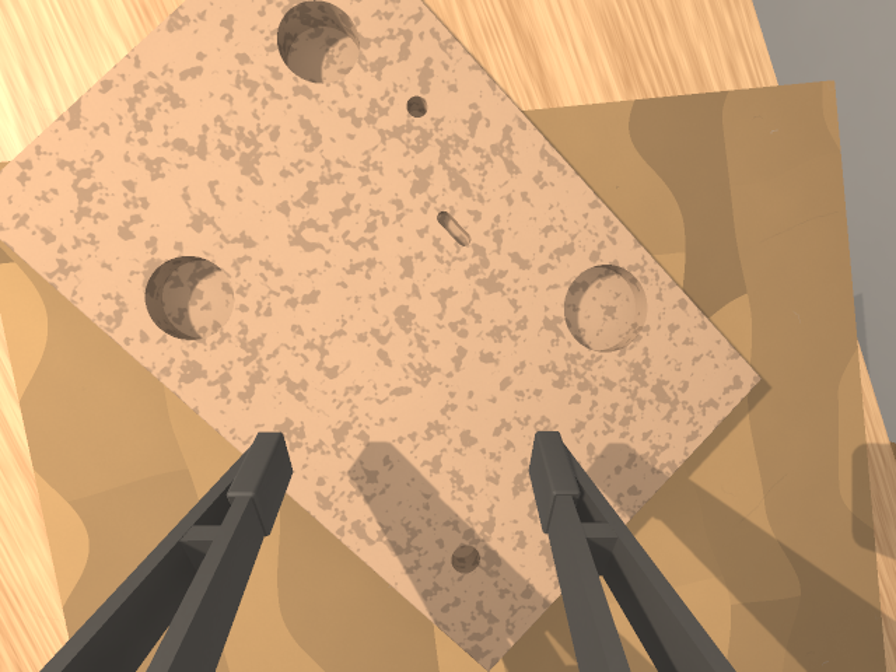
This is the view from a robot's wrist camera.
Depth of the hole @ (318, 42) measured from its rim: 1 cm
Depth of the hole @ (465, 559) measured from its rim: 1 cm
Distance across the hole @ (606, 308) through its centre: 3 cm
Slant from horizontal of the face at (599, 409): 0°
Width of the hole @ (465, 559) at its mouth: 1 cm
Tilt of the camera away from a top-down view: 7°
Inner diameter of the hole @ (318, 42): 2 cm
